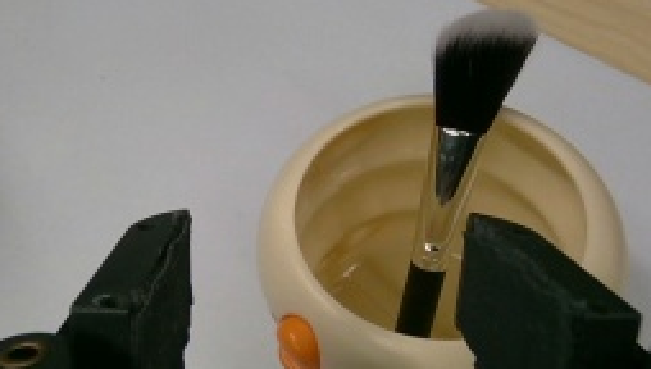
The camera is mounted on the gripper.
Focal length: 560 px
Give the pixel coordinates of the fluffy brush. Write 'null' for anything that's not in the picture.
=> 457,147
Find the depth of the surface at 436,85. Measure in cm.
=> 16.5
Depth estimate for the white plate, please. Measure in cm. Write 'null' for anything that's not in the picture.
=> null
